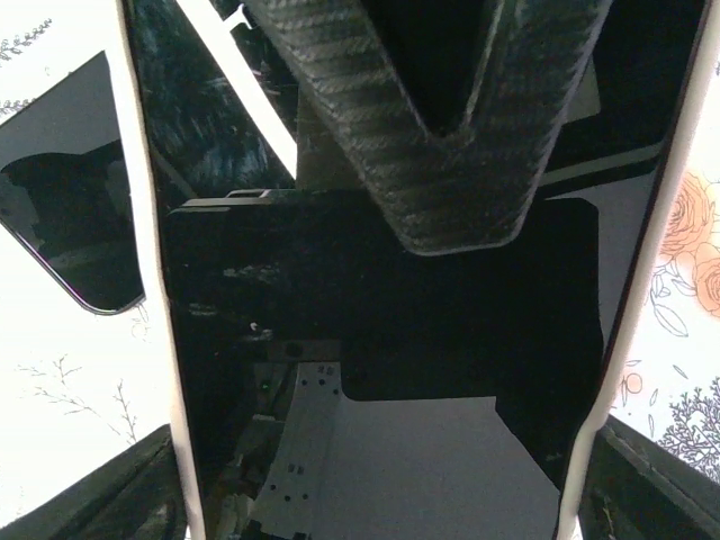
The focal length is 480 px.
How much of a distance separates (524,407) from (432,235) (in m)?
0.042

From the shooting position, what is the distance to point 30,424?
160 millimetres

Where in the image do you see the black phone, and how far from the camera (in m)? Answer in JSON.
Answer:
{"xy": [53, 225], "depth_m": 0.160}

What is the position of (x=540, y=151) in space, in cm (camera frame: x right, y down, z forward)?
(2.1, -1.4, 5.6)

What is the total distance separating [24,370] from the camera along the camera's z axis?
0.528 ft

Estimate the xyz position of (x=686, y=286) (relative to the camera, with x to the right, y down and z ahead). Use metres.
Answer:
(0.144, 0.007, 0.206)

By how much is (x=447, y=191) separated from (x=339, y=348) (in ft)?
0.121

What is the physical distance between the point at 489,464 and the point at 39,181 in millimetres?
161

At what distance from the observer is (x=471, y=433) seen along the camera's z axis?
0.281 ft

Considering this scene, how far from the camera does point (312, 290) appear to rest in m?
0.082

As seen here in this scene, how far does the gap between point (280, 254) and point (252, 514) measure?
0.158 ft

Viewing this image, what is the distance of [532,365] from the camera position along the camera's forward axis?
83 millimetres

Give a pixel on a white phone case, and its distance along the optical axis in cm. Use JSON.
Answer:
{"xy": [179, 425], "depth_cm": 8.1}

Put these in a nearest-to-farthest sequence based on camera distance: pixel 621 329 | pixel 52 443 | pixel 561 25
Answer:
pixel 561 25 < pixel 621 329 < pixel 52 443

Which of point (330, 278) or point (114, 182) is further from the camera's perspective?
point (114, 182)

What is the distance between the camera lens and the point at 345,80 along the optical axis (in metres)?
0.052

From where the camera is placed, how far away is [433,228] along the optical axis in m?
0.062

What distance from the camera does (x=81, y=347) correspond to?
0.539 feet

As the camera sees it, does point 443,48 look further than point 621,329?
No
